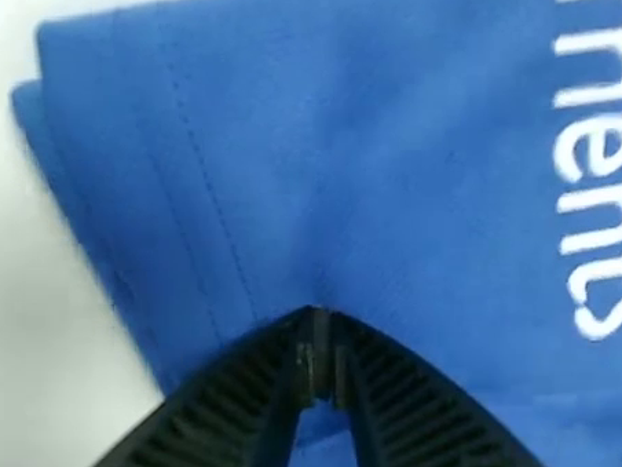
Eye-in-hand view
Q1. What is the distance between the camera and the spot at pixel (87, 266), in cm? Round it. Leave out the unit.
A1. 13

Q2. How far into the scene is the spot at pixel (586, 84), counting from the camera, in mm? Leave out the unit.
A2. 103

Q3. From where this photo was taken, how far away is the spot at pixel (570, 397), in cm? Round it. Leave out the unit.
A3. 12

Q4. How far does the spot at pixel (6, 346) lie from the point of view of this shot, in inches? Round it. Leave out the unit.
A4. 5

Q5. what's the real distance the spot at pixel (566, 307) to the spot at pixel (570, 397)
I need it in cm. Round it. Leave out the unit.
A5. 2

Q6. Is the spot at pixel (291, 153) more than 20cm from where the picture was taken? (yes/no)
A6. no

